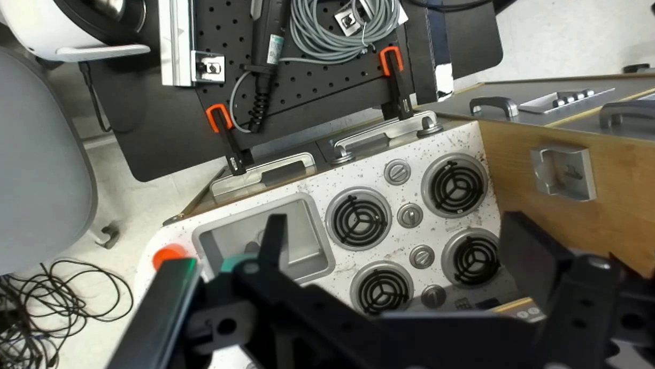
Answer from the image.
Operator: From where this photo was taken, how far away is pixel (49,236), in m? Tell me briefly.
Robot: Pixel (49,236) lies at roughly 0.853 m from the camera.
Operator: From where this photo was taken, how far away is pixel (651,28), in m? Tell me briefly.
Robot: Pixel (651,28) lies at roughly 1.301 m from the camera.
Operator: From where this photo was taken, how far away is pixel (429,67), in m? Tell me briefly.
Robot: Pixel (429,67) lies at roughly 0.569 m from the camera.
Operator: From where this photo was taken, how far away is pixel (631,97), in m? Tell me briefly.
Robot: Pixel (631,97) lies at roughly 0.575 m from the camera.
Operator: From where this photo was taken, how far away is pixel (406,270), in m? Tell me briefly.
Robot: Pixel (406,270) lies at roughly 0.804 m from the camera.
Operator: From where this photo was taken, how far away is pixel (546,204), in m? Tell me briefly.
Robot: Pixel (546,204) lies at roughly 0.607 m from the camera.
